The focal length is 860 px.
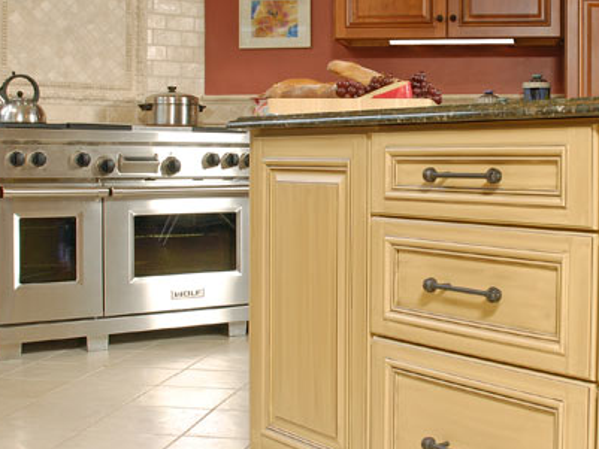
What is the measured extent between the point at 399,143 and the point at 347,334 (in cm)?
42

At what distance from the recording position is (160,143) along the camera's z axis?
3798 millimetres

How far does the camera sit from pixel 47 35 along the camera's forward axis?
4.33 m

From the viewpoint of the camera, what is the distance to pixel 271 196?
201 centimetres

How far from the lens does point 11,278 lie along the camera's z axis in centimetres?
357

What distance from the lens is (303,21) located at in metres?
4.70

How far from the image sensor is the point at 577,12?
3.70 meters

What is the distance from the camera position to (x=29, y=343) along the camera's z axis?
381cm

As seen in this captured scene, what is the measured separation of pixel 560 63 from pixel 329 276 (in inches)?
115

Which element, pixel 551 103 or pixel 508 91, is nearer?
pixel 551 103

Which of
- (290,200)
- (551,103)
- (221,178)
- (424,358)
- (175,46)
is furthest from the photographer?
(175,46)

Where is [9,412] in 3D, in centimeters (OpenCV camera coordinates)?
(-89, 58, 282)

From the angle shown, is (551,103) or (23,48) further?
(23,48)

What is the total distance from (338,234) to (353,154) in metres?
0.17

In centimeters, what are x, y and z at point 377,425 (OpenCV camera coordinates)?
(16, 40, 171)

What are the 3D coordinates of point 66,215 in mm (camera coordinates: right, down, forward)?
(-942, -41, 3656)

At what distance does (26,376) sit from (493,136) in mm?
2382

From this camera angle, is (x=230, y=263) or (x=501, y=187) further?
(x=230, y=263)

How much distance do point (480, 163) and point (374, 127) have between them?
29 cm

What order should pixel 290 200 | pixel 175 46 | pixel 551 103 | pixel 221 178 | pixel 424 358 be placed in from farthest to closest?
pixel 175 46 → pixel 221 178 → pixel 290 200 → pixel 424 358 → pixel 551 103

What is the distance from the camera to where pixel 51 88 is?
14.3 ft

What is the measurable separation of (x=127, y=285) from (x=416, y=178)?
238 cm

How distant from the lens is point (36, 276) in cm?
362
